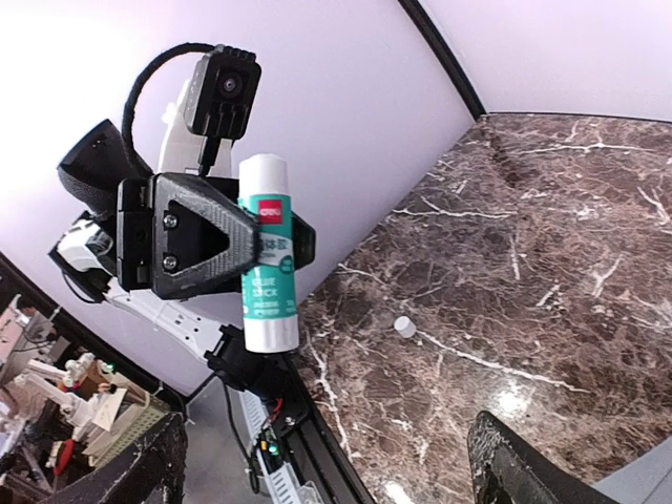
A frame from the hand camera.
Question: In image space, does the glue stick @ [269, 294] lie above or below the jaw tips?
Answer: above

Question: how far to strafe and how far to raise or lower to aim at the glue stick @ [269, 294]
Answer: left: 0.024 m; up: 0.010 m

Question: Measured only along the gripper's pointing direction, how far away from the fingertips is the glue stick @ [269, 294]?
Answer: around 0.061 m

